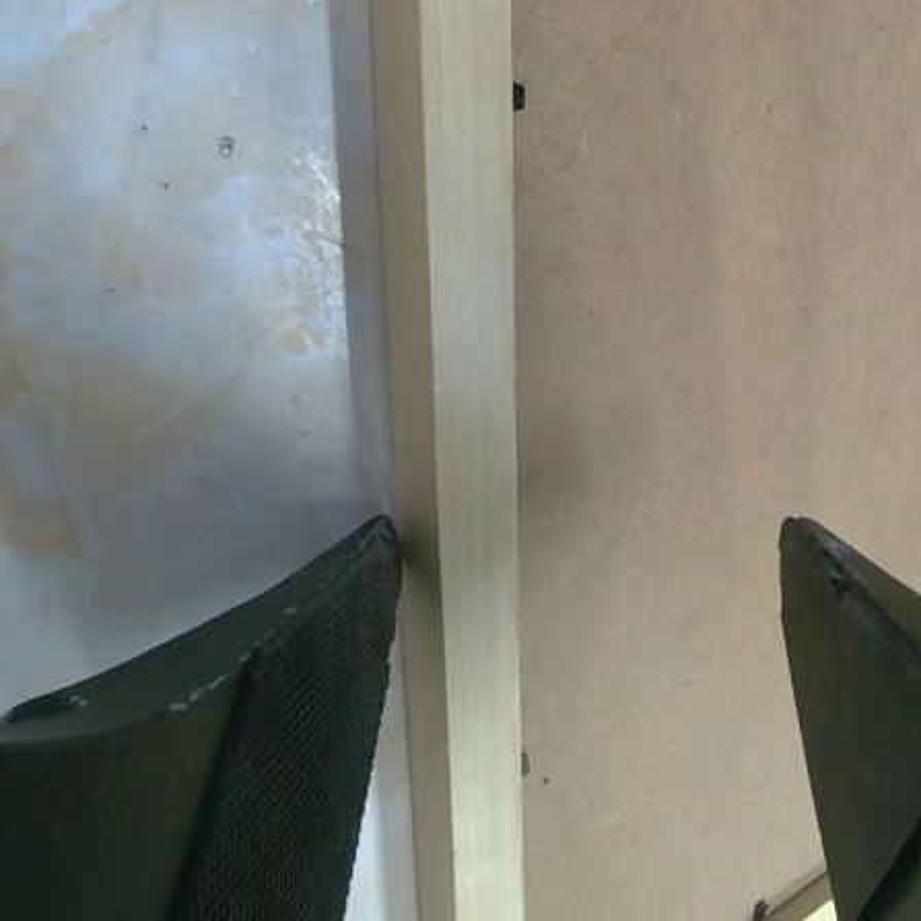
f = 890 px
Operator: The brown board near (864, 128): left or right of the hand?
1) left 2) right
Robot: 2) right
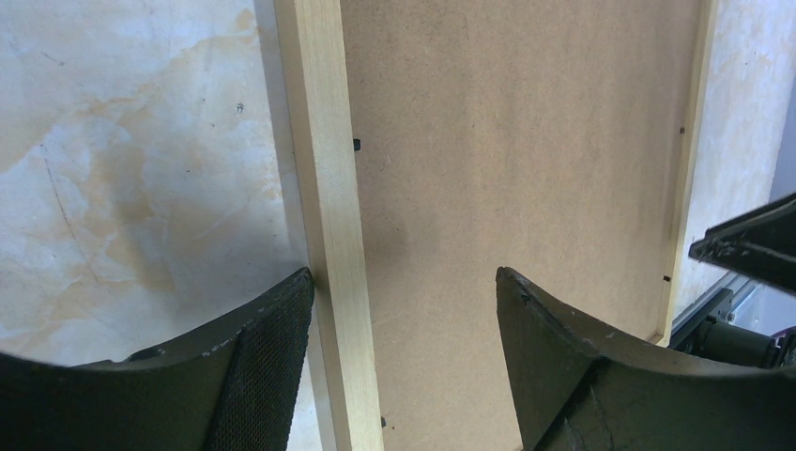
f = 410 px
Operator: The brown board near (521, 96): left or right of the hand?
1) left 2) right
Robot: 2) right
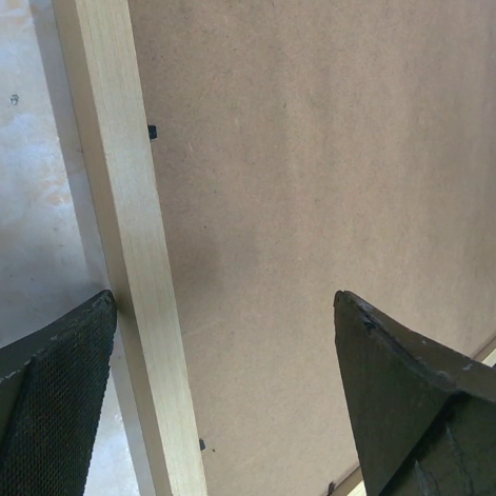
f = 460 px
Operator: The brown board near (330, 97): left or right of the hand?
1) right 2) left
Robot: 1) right
